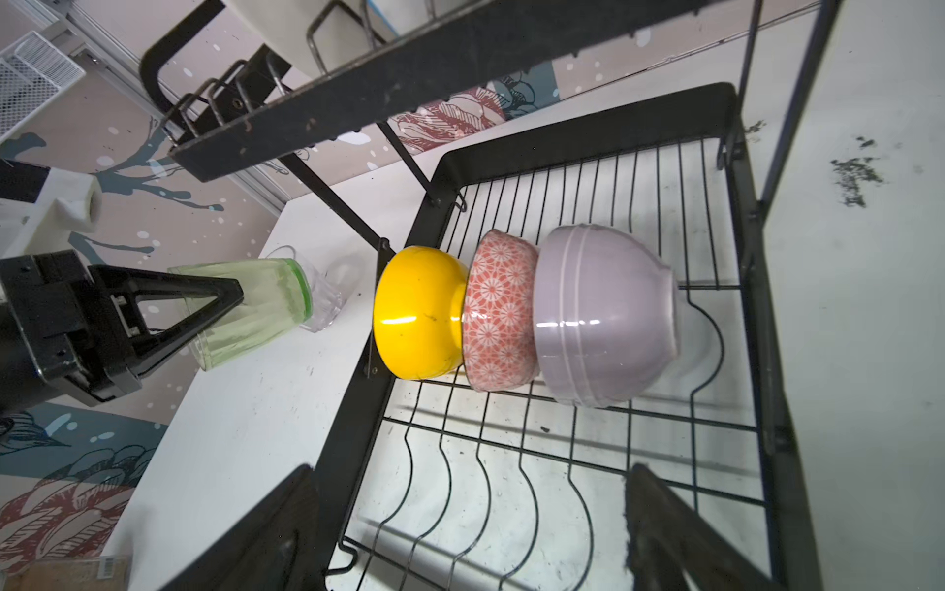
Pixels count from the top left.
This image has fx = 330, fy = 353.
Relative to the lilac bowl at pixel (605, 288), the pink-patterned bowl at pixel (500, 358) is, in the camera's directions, 52 mm to the left, 41 mm down and 34 mm forward.
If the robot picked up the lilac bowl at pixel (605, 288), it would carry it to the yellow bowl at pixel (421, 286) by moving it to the left in the frame.
